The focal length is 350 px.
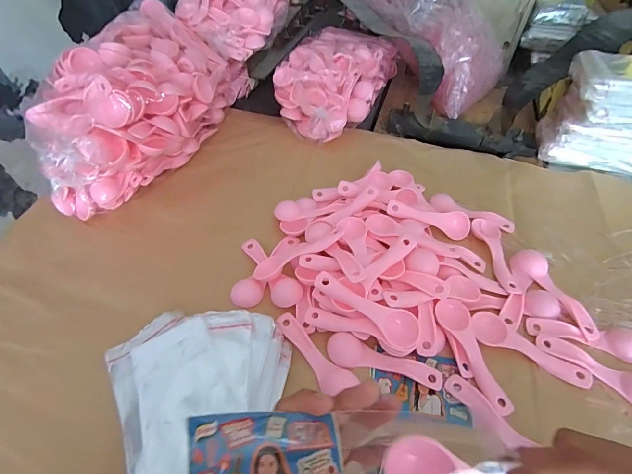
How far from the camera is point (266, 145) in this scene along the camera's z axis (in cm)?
57.8

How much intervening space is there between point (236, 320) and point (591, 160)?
57.8 centimetres

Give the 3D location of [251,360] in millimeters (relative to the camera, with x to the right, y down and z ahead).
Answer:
(-60, 116, 325)

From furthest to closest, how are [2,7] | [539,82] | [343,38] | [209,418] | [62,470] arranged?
[2,7] → [343,38] → [539,82] → [62,470] → [209,418]

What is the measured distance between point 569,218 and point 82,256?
2.092ft

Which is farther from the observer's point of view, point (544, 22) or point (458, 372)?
point (544, 22)

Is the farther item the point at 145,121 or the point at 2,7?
the point at 2,7

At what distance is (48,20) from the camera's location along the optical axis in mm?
908

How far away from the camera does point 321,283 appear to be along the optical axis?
354 millimetres

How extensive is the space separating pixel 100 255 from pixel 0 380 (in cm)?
15.6

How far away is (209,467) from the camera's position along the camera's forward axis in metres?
0.20

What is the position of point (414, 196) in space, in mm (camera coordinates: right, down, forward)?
(136, -55, 474)

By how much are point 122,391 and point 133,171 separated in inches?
10.96

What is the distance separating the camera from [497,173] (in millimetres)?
530

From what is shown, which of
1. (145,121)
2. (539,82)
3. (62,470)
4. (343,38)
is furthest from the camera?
(343,38)

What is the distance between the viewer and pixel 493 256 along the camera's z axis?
1.355ft

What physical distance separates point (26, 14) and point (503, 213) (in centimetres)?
117.4

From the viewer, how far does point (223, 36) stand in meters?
0.57

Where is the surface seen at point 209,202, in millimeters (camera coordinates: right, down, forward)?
(-156, -51, 508)

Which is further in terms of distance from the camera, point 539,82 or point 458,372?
point 539,82

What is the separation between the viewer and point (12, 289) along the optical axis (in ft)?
1.27

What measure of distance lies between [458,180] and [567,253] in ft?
0.56

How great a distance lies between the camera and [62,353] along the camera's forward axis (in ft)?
1.22
